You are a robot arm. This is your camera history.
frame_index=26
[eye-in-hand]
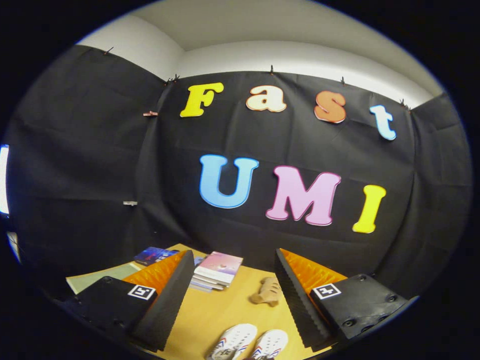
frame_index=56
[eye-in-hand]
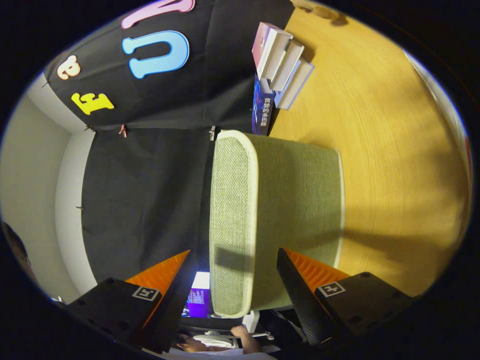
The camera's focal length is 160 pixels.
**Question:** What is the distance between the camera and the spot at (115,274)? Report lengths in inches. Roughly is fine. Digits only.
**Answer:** 31

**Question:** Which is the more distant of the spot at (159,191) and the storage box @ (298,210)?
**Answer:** spot at (159,191)

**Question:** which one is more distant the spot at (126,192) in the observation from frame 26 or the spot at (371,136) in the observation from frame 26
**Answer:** spot at (126,192) in the observation from frame 26

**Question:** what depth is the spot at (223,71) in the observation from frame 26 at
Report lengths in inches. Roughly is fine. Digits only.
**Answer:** 42

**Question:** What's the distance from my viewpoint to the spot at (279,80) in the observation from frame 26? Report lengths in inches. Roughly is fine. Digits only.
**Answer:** 35

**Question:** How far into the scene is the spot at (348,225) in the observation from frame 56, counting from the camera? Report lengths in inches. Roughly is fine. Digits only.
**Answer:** 7

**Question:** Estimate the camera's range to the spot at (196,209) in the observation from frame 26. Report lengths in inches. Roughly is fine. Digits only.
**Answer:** 39

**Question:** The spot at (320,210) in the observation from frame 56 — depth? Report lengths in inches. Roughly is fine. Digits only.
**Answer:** 7

